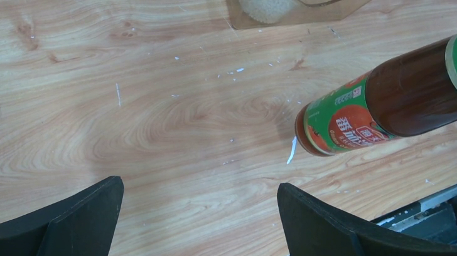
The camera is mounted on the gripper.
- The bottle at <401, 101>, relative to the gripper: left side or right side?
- Right
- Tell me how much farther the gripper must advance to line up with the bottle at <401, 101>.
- About 0.051 metres
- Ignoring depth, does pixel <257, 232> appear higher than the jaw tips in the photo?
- No
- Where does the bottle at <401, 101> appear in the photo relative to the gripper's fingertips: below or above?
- Above
